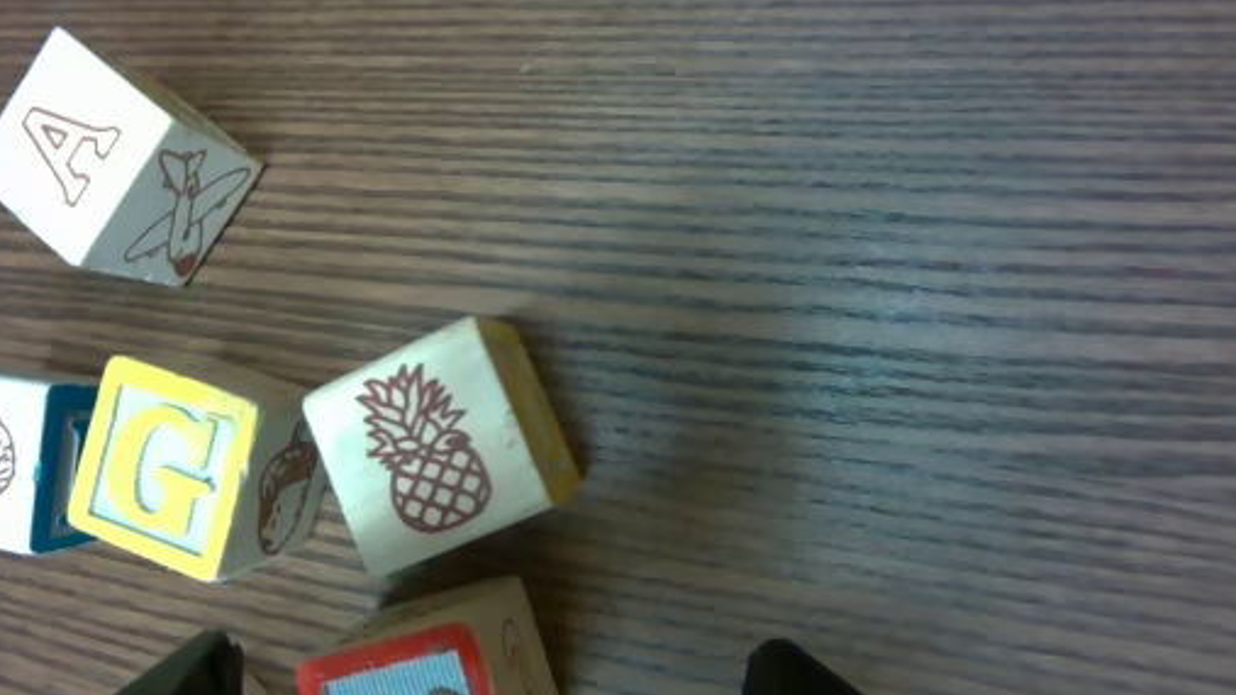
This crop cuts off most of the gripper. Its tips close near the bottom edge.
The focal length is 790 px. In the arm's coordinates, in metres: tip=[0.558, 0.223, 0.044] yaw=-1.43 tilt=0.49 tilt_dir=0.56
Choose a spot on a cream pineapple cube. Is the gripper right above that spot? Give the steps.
Cream pineapple cube: pixel (447, 457)
Going straight down, the gripper lands at: (570, 587)
Error right in the image ≈ -0.014 m
Error up in the image ≈ 0.025 m
Image right, in the arm's axes = (cos(yaw), sin(yaw)) = (cos(-1.43), sin(-1.43)) = (0.140, -0.990)
Image up, in the arm's axes = (-sin(yaw), cos(yaw)) = (0.990, 0.140)
Move = error right × image right + error up × image up = -0.014 × (0.140, -0.990) + 0.025 × (0.990, 0.140) = (0.023, 0.017) m
Target = tip + move = (0.558, 0.223) + (0.023, 0.017) = (0.581, 0.240) m
Distance to move = √(0.023² + 0.017²) = 0.029 m
Lined up (within 0.02 m)? 0.029 ≥ 0.02, so no
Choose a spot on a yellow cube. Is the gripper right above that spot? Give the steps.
Yellow cube: pixel (196, 491)
Going straight down, the gripper lands at: (570, 587)
Error right in the image ≈ -0.056 m
Error up in the image ≈ 0.019 m
Image right, in the arm's axes = (cos(yaw), sin(yaw)) = (cos(-1.43), sin(-1.43)) = (0.140, -0.990)
Image up, in the arm's axes = (-sin(yaw), cos(yaw)) = (0.990, 0.140)
Move = error right × image right + error up × image up = -0.056 × (0.140, -0.990) + 0.019 × (0.990, 0.140) = (0.011, 0.058) m
Target = tip + move = (0.558, 0.223) + (0.011, 0.058) = (0.569, 0.281) m
Distance to move = √(0.011² + 0.058²) = 0.059 m
Lined up (within 0.02 m)? 0.059 ≥ 0.02, so no
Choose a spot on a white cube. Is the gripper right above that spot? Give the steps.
White cube: pixel (106, 162)
Going straight down, the gripper lands at: (570, 587)
Error right in the image ≈ -0.073 m
Error up in the image ≈ 0.073 m
Image right, in the arm's axes = (cos(yaw), sin(yaw)) = (cos(-1.43), sin(-1.43)) = (0.140, -0.990)
Image up, in the arm's axes = (-sin(yaw), cos(yaw)) = (0.990, 0.140)
Move = error right × image right + error up × image up = -0.073 × (0.140, -0.990) + 0.073 × (0.990, 0.140) = (0.062, 0.082) m
Target = tip + move = (0.558, 0.223) + (0.062, 0.082) = (0.620, 0.305) m
Distance to move = √(0.062² + 0.082²) = 0.103 m
Lined up (within 0.02 m)? 0.103 ≥ 0.02, so no
